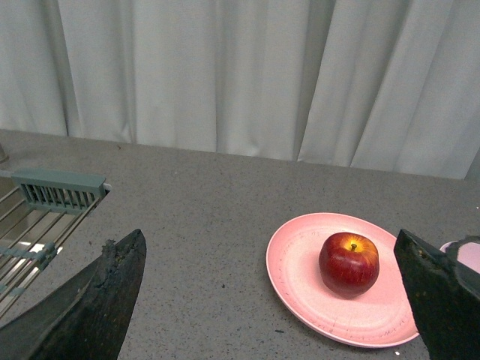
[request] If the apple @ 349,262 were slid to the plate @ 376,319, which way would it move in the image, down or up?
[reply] Down.
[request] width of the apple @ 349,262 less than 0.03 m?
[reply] Nope.
